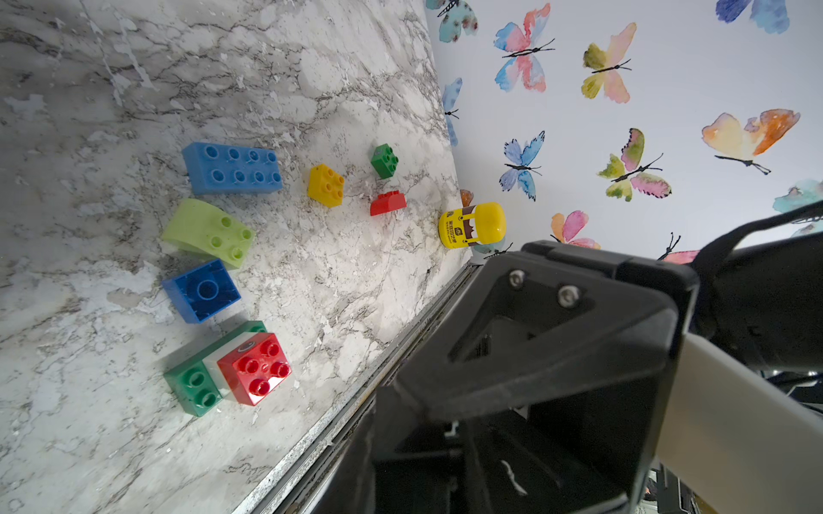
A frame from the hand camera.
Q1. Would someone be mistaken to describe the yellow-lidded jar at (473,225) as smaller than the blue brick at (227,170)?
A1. yes

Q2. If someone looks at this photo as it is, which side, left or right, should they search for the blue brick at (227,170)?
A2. left

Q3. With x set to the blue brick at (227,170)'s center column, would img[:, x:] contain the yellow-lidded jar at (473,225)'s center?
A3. yes

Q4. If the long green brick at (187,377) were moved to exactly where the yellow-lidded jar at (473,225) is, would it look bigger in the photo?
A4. no

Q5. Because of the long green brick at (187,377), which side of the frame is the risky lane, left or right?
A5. left

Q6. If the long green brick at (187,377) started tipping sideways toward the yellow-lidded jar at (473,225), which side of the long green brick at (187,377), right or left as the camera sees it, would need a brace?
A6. right

